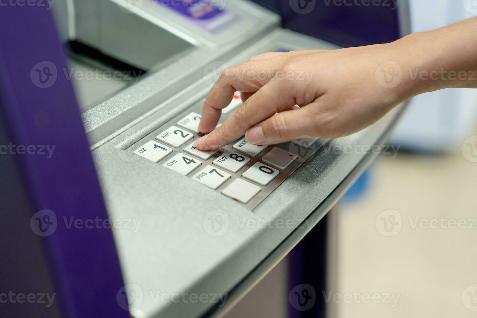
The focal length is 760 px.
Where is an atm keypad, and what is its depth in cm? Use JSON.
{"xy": [228, 160], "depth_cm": 48.0}
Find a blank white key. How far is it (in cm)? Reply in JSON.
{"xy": [241, 190], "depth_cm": 45.4}
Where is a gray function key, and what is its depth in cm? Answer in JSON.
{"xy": [279, 158], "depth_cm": 48.7}
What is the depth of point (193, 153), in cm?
48.1
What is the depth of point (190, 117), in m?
0.518
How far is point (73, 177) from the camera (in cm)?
35.0
